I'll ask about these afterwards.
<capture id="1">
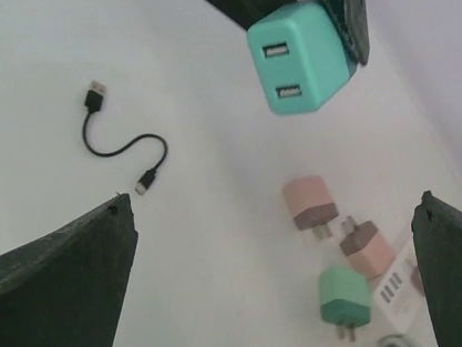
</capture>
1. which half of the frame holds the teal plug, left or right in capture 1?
right
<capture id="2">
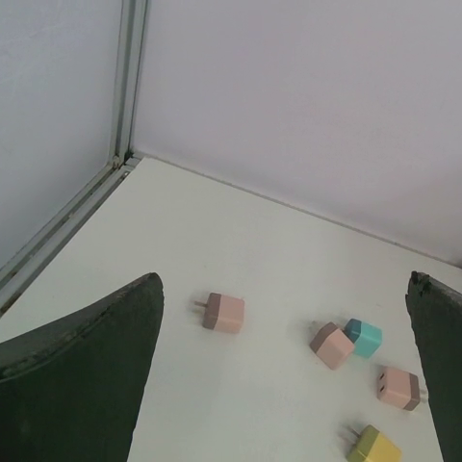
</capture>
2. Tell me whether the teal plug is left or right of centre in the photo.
right
